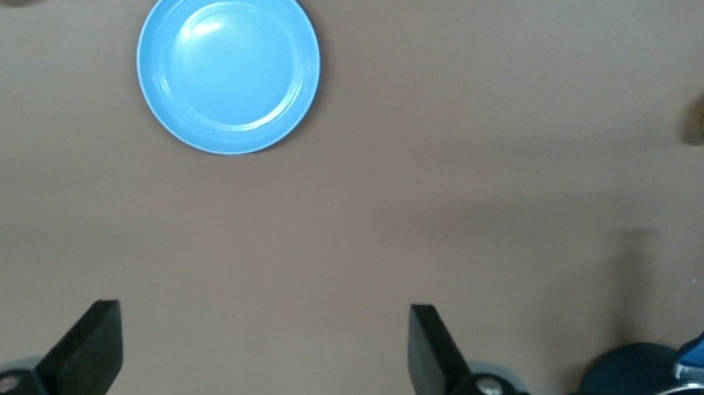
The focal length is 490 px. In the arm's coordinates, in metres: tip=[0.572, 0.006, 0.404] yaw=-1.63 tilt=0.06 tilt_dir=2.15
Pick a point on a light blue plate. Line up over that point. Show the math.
Light blue plate: pixel (228, 62)
Where the gripper would land: (306, 135)
Error right in the picture ≈ -0.086 m
Error up in the picture ≈ 0.085 m
Picture right, in the arm's axes = (cos(yaw), sin(yaw)) = (cos(-1.63), sin(-1.63)) = (-0.059, -0.998)
Picture up, in the arm's axes = (-sin(yaw), cos(yaw)) = (0.998, -0.059)
Move = error right × picture right + error up × picture up = -0.086 × (-0.059, -0.998) + 0.085 × (0.998, -0.059) = (0.090, 0.081) m
Target = tip + move = (0.572, 0.006) + (0.090, 0.081) = (0.662, 0.087) m
Distance to move = √(0.090² + 0.081²) = 0.121 m
Lined up before the move (within 0.02 m)? 0.121 ≥ 0.02, so no
